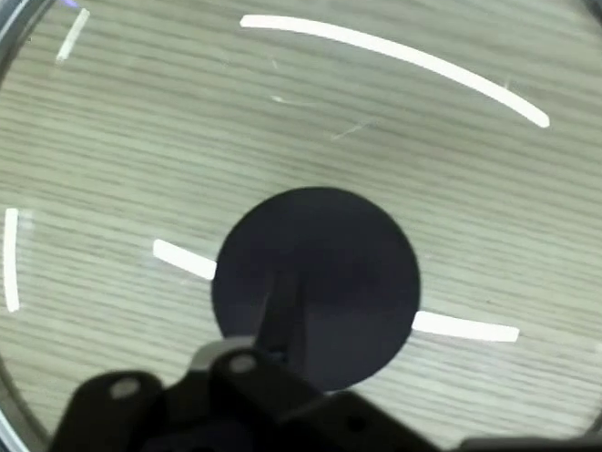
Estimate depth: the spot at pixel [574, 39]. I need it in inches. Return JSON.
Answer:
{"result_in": 9.2}
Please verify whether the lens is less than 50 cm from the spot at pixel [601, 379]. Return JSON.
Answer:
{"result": true}
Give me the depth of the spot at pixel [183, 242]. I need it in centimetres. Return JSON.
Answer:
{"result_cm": 25.3}
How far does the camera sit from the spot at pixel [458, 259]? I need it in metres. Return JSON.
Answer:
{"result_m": 0.249}
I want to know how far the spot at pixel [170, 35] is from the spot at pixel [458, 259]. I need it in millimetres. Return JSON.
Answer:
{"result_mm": 133}
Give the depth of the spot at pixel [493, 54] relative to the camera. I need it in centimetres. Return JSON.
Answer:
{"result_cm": 23.6}
